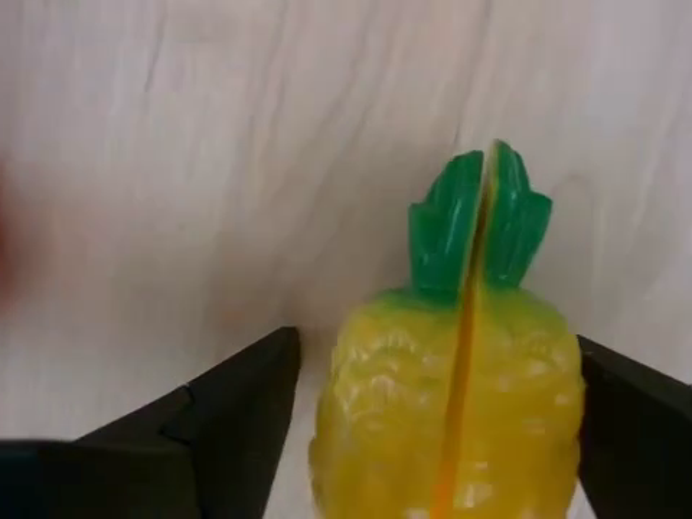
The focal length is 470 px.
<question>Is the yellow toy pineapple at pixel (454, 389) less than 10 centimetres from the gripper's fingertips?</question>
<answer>yes</answer>
